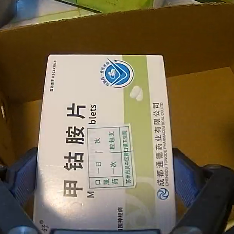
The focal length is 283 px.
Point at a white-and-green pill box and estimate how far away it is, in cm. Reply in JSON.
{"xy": [105, 135], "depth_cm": 14.2}
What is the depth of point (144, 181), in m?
0.131
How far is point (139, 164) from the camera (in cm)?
13.5
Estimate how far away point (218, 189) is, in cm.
8.2
